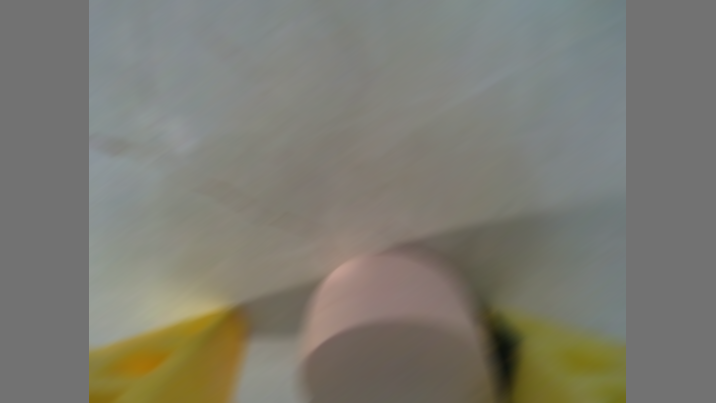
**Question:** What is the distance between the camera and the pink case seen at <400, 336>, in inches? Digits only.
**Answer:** 2.4

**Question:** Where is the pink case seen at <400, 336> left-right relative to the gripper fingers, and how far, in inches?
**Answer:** right by 0.3

